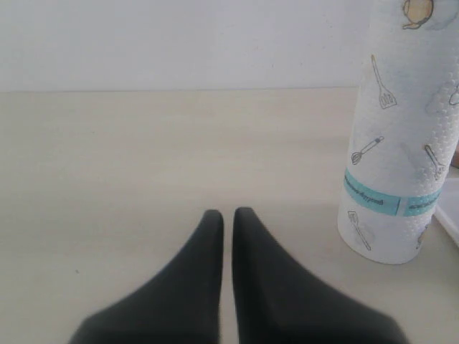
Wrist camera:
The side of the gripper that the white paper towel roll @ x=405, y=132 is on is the right.
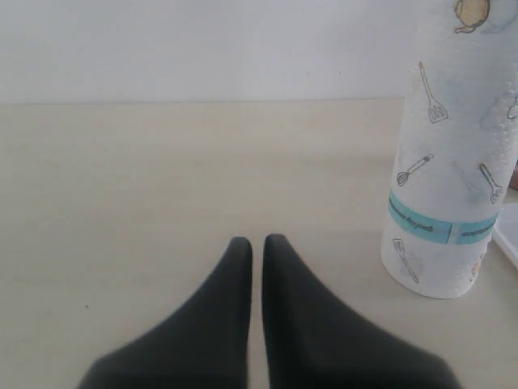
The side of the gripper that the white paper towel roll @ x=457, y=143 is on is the right.
